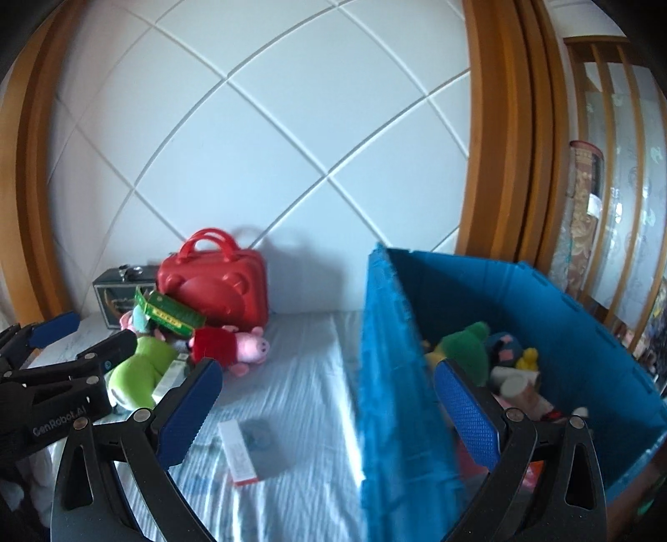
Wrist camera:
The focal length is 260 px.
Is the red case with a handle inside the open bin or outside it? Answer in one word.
Outside

What's the range from the camera to the surface at [195, 251]?
24.7 inches

Please compute the straight-line distance between the surface at [198, 103] and the green plush seen at [139, 373].
27.5 inches

From the camera, how far is the surface at [244, 86]?
20.5 inches

Which is the closer of the two, the green plush seen at [139, 373] or the surface at [465, 240]?
the green plush seen at [139, 373]

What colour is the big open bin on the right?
The big open bin is blue.

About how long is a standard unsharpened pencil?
About 19 centimetres

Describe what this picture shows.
Black gripper arms with blue pads reach toward a bed or padded surface holding a red case, soft toys and small boxes, beside an open bin with more toys in it.

